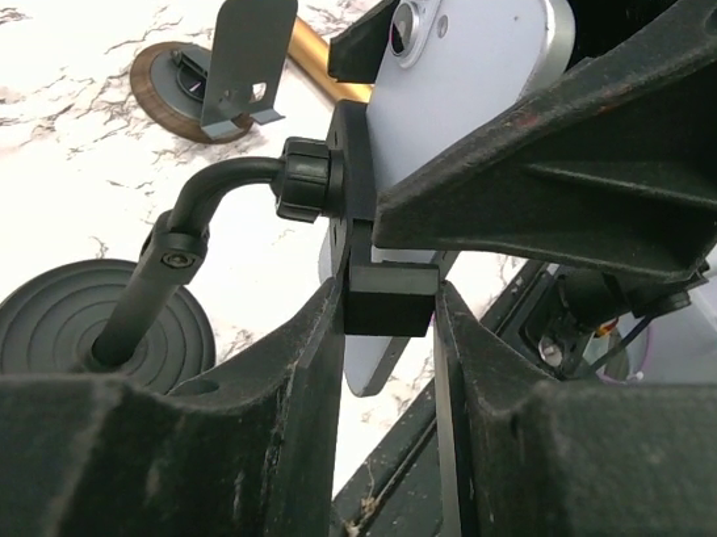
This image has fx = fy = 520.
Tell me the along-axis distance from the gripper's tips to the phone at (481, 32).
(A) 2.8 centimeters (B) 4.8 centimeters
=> A
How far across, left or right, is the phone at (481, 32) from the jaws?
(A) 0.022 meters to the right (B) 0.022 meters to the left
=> A
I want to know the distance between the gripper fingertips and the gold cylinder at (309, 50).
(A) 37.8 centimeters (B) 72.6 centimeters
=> A
